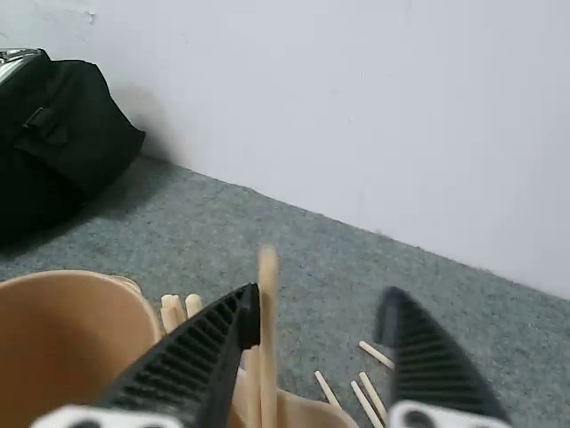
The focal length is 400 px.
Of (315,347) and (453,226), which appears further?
(453,226)

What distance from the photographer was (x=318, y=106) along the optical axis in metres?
0.491

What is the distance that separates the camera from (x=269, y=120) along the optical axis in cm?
53.2

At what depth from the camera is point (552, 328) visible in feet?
1.339

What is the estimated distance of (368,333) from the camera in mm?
397

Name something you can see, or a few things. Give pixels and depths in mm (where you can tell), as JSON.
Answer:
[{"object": "blurred upright chopstick", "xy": [268, 312]}, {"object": "black bag", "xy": [53, 134], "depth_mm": 498}, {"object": "white wall", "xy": [356, 107], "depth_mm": 469}]

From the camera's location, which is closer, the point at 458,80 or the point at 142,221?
the point at 458,80

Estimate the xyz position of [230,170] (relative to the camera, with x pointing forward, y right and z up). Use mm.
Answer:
(607, -94, 66)

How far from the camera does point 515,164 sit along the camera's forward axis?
1.383ft

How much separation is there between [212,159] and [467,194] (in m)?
0.362

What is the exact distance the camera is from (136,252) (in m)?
0.477

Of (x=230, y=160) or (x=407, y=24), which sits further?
(x=230, y=160)

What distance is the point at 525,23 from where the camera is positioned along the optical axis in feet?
1.174

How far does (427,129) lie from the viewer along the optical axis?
445mm

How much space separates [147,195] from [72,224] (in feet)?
0.329

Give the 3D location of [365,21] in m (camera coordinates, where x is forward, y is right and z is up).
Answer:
(0.418, 0.076, 0.200)

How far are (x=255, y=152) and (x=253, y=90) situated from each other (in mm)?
86

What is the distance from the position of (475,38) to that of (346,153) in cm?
18.5
